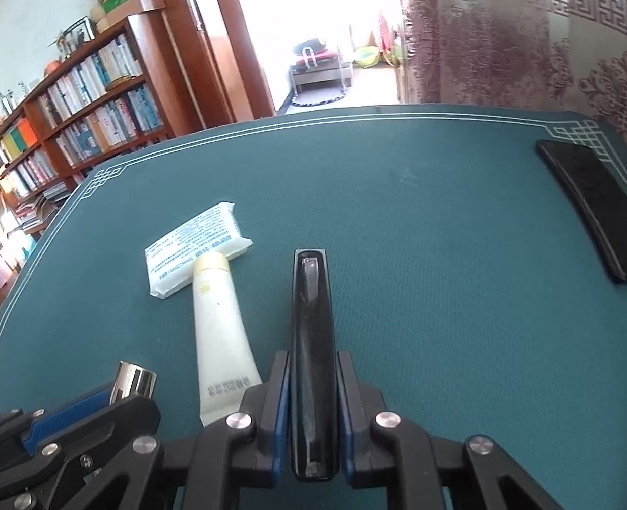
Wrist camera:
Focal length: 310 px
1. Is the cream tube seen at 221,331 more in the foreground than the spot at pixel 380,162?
yes
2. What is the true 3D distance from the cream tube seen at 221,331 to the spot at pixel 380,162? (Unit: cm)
Close to 18.8 cm.
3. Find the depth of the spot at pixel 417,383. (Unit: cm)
The camera is 13.4 cm from the spot at pixel 417,383.
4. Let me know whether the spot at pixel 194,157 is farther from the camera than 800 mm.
no
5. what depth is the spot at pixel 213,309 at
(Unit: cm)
Around 16.0 cm.
